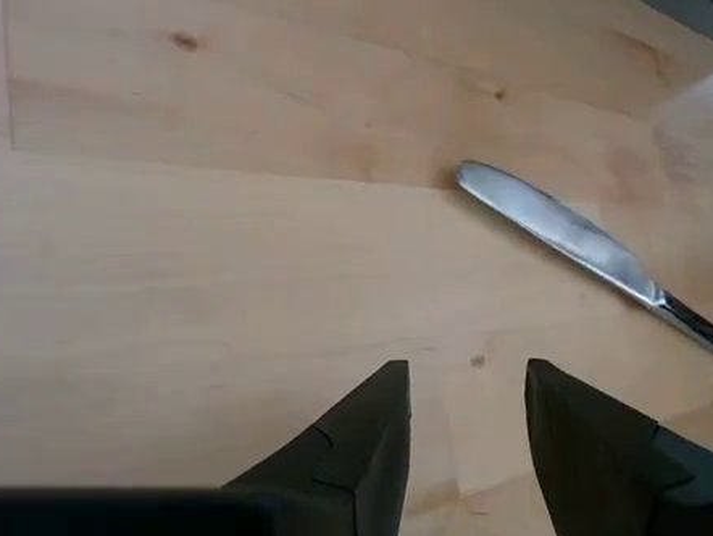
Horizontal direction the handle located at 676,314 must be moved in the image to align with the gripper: left.
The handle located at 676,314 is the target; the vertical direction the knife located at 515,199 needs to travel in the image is down.
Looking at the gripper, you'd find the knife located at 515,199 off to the right in this shot.
